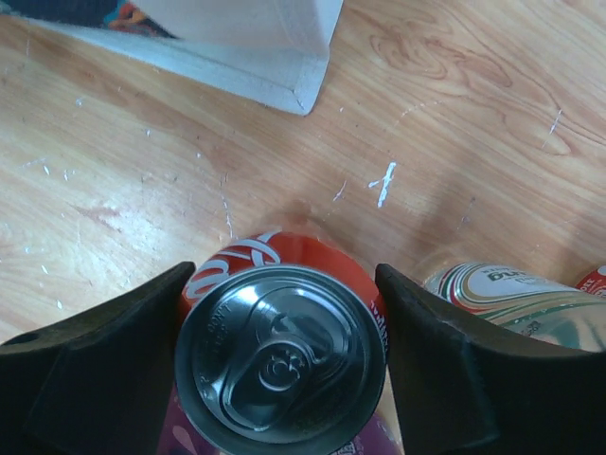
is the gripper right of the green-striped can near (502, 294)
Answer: no
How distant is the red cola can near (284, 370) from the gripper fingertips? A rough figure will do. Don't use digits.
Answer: six centimetres
